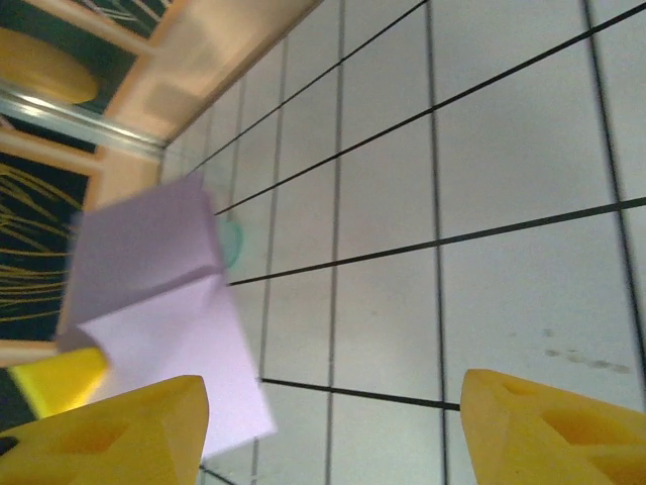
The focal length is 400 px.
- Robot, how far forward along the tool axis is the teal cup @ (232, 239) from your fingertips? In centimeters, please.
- ~34.0cm
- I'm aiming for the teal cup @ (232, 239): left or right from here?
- left
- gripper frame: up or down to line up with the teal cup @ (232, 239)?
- down
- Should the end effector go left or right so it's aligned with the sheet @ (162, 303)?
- left
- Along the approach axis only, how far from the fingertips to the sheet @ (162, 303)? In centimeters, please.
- ~11.5cm
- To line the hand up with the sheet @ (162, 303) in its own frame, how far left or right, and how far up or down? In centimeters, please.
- left by 9.2cm and down by 5.4cm
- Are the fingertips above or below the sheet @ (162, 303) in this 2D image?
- below
